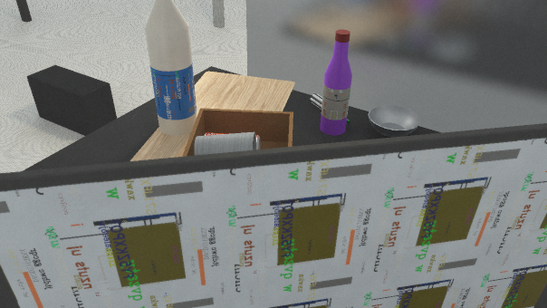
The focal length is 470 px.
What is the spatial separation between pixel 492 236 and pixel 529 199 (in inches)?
1.83

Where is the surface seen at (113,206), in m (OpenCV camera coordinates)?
(-0.108, 0.036, 0.317)

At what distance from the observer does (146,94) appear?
2.676 metres

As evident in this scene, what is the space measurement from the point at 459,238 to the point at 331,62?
0.647m

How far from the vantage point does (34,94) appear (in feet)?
7.724

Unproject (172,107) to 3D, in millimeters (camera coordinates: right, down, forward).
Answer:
(-217, -100, 1015)

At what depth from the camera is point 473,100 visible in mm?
1219

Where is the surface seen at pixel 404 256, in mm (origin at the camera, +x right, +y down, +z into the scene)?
(116, 91, 407)

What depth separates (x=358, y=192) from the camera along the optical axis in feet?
1.158

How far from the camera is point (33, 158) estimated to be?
2.137 meters

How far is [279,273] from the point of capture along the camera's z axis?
0.387 meters

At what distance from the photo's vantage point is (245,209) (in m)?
0.341

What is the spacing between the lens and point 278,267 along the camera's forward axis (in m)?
0.383

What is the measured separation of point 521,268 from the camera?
45.3 centimetres
